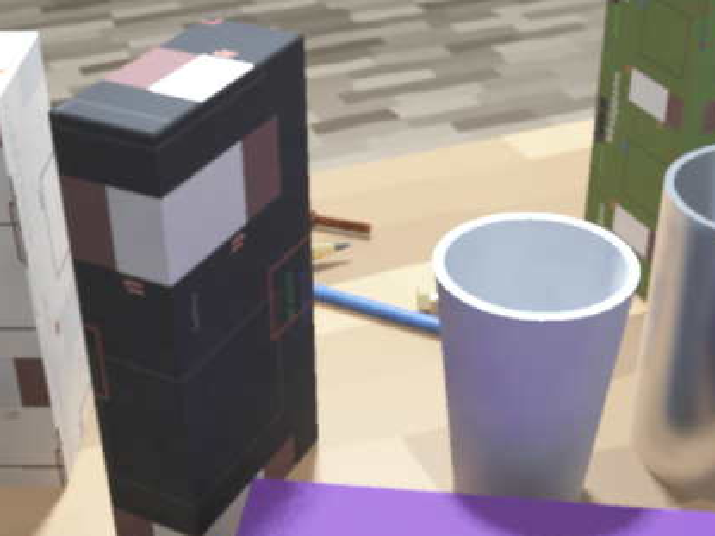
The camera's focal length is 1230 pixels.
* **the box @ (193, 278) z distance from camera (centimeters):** 37.9
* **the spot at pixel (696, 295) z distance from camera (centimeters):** 43.0
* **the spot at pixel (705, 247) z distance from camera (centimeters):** 42.0
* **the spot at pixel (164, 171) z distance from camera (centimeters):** 35.1
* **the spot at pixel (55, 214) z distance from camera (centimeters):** 46.0
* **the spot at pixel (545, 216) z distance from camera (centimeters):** 44.5
